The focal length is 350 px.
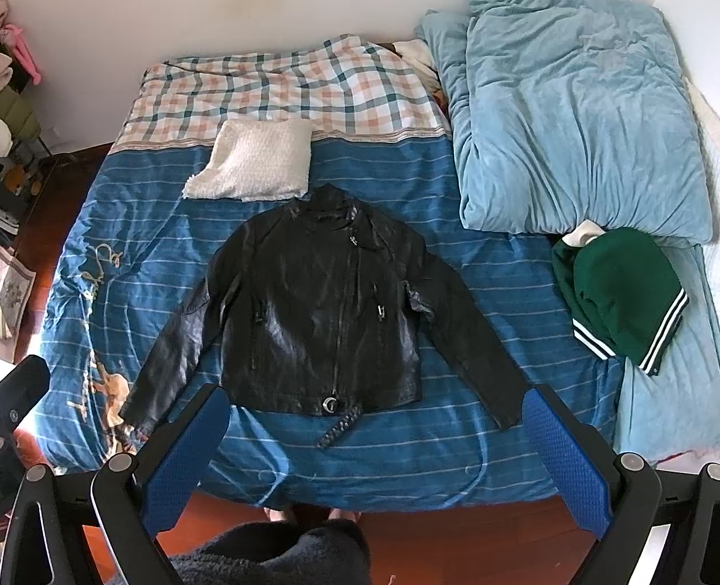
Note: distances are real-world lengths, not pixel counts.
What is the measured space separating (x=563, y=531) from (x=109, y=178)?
7.871 ft

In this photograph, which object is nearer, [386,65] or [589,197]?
[589,197]

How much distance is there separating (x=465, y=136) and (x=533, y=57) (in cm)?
46.2

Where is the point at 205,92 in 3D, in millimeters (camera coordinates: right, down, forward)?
(-676, -844, 1220)

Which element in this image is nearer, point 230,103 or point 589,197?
point 589,197

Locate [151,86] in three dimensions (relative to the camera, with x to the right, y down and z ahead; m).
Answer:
(-0.992, -0.944, 1.212)

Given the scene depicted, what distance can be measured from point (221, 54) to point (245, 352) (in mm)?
1346

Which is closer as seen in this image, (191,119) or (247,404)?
(247,404)

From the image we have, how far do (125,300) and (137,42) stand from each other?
118.0 cm

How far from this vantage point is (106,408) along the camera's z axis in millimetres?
752

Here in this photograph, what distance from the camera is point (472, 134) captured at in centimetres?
99.9

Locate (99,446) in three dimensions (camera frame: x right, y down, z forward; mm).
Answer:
(-729, 426, 704)

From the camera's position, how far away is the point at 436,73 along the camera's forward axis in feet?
3.965

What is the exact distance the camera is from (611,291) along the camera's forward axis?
0.791m

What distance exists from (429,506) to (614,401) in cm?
58.9

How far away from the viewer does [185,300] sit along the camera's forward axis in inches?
35.24

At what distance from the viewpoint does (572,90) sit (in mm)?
868

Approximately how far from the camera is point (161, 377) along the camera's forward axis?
2.655ft

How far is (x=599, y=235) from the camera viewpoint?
2.776ft

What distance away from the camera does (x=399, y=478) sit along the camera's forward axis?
72.9cm

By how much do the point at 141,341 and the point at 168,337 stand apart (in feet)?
0.316
